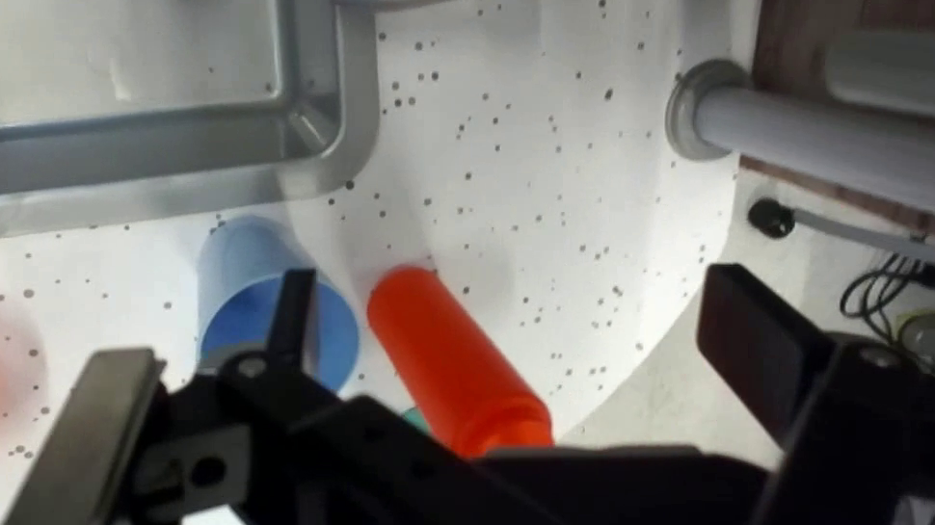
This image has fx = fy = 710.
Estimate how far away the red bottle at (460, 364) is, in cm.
22.9
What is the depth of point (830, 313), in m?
1.127
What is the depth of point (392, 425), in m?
0.093
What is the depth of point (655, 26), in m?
0.279
